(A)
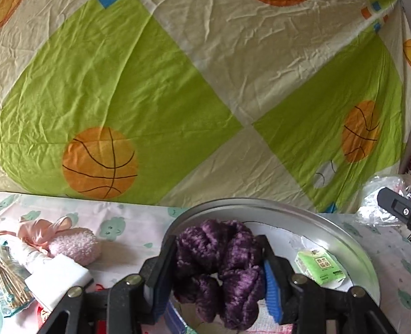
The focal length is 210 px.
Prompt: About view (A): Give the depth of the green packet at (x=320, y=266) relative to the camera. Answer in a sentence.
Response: Its depth is about 0.216m.

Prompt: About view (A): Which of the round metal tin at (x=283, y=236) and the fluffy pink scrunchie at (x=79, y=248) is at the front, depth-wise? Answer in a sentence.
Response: That's the fluffy pink scrunchie.

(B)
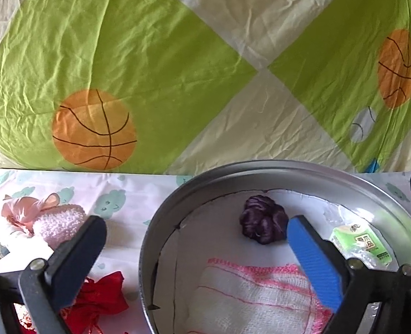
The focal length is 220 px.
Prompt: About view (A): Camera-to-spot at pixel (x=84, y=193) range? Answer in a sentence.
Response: It's about 0.350m away.

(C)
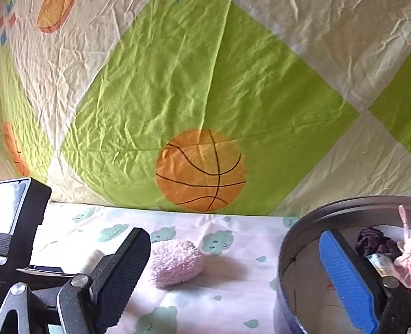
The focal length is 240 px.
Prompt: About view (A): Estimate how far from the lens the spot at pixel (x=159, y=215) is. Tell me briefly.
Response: Maybe 0.359m.

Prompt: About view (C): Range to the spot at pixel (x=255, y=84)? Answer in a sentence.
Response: The spot at pixel (x=255, y=84) sits about 0.307m away.

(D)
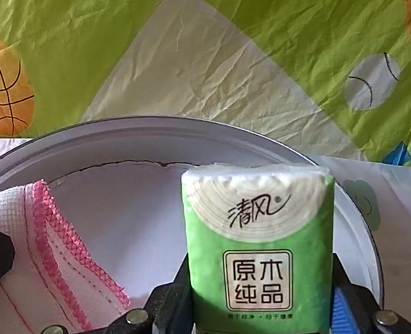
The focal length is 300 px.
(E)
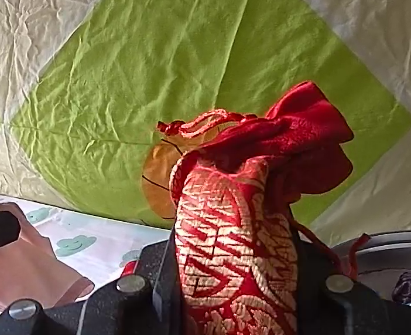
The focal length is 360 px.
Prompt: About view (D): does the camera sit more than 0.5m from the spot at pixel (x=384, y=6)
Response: No.

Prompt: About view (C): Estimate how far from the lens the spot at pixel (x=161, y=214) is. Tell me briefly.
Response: 0.437m.

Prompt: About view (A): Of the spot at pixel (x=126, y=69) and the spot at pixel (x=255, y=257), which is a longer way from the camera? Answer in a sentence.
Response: The spot at pixel (x=126, y=69), it's more distant.

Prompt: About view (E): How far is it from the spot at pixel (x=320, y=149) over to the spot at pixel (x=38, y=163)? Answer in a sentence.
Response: The distance is about 0.485m.

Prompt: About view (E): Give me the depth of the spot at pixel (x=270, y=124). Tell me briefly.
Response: 0.118m.

